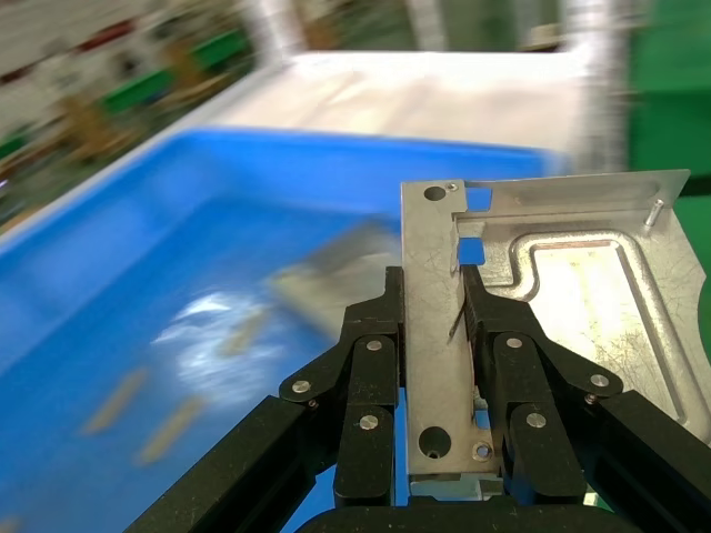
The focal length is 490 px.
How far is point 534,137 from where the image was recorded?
504 mm

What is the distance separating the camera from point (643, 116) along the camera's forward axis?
117.1 cm

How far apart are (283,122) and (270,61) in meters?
0.230

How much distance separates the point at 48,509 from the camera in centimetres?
31.6

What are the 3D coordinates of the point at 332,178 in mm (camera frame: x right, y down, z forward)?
(-21, -85, 470)

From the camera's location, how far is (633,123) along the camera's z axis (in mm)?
1188

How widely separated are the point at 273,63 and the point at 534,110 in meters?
0.527

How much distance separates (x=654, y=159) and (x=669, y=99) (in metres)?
0.162

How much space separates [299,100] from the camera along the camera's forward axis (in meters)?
0.782

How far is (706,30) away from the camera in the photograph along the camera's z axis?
1.373 m

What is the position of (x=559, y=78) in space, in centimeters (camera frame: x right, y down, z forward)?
(26.9, -24.8, 61.5)

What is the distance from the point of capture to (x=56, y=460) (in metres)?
0.345

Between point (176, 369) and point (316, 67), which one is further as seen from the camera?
point (316, 67)

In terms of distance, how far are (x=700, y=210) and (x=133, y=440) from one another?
81.7 centimetres

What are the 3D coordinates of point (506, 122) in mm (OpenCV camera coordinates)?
(177, -169, 554)

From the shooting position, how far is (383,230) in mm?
441

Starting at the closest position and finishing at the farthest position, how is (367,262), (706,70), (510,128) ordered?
(367,262), (510,128), (706,70)

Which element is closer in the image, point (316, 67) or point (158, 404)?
point (158, 404)

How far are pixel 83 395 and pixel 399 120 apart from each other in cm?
47.1

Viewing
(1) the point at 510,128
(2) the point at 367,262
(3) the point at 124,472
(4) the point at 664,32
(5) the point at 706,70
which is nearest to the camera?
(3) the point at 124,472

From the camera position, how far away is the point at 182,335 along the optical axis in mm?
406

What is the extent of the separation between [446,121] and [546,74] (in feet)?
0.539
